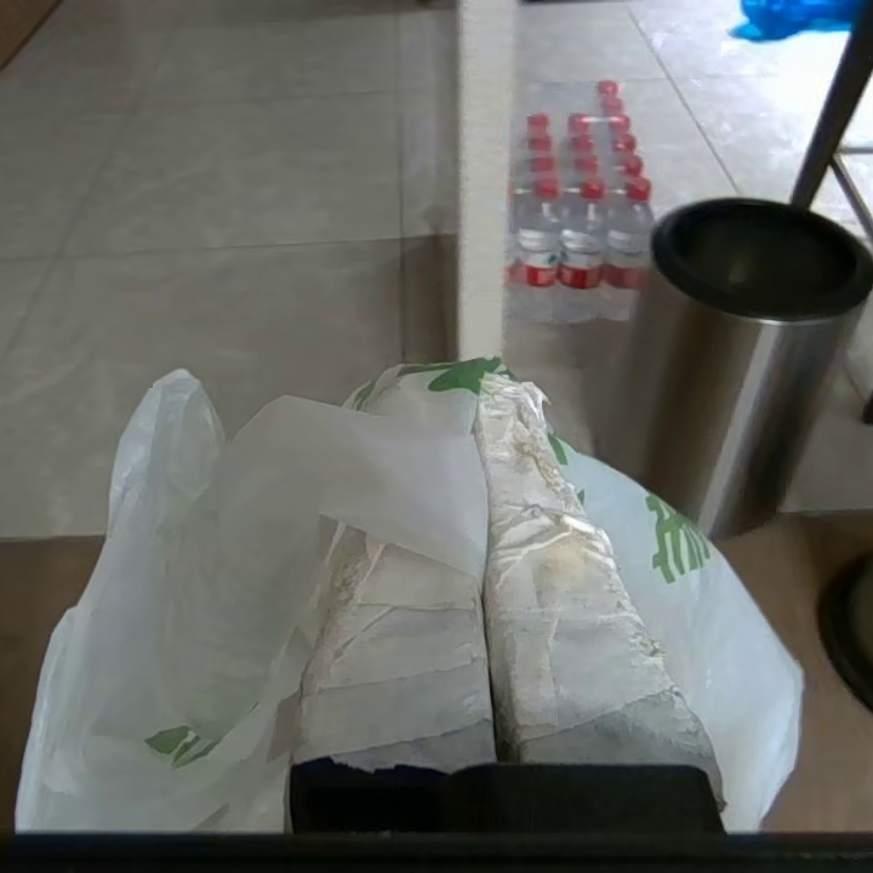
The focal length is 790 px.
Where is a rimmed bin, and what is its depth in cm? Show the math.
Location: (739, 352)
Opposite edges: (632, 319), (822, 400)
Apparent size = sqrt((822 - 632)^2 + (400 - 319)^2) = 207 px
True size: about 19.8 cm
Depth = focal length * true size / apparent size = 790 * 19.8 / 207 = 75.6 cm
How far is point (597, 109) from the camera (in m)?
1.182
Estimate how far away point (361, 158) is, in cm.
155.5
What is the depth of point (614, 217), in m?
1.048
